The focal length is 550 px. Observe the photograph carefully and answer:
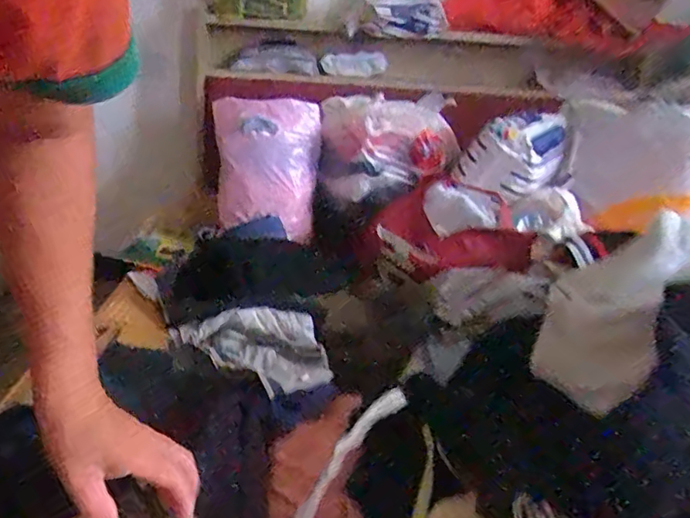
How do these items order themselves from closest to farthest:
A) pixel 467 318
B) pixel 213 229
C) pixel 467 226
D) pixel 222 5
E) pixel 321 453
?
pixel 321 453 → pixel 467 318 → pixel 467 226 → pixel 213 229 → pixel 222 5

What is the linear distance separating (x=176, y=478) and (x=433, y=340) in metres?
0.506

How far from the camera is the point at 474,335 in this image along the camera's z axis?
0.793 m

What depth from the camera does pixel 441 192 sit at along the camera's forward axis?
3.382 feet

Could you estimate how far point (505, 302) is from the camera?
0.783 m

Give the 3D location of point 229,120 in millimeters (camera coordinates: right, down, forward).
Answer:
(-235, -282, 1101)

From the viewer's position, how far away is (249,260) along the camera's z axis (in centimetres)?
106.8

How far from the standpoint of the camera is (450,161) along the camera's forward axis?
1097 millimetres

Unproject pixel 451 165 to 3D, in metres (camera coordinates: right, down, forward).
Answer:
(0.208, -0.184, 1.099)

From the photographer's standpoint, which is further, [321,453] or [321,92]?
[321,92]

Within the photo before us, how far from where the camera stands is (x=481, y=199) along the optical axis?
1.014 m

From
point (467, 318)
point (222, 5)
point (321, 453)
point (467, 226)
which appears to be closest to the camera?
point (321, 453)

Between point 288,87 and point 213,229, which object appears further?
point 288,87

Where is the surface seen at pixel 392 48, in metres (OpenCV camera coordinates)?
(0.140, -0.631, 1.665)

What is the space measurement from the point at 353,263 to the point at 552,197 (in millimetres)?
392

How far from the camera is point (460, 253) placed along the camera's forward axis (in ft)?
3.133

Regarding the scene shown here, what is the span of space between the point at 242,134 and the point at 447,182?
0.413 m

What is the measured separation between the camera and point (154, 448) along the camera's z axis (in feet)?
1.332

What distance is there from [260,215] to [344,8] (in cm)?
88.6

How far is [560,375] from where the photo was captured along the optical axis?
0.688 metres

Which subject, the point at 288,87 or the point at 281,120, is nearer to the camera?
the point at 281,120

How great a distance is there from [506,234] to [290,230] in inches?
15.51

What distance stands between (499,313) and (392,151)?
41.7cm
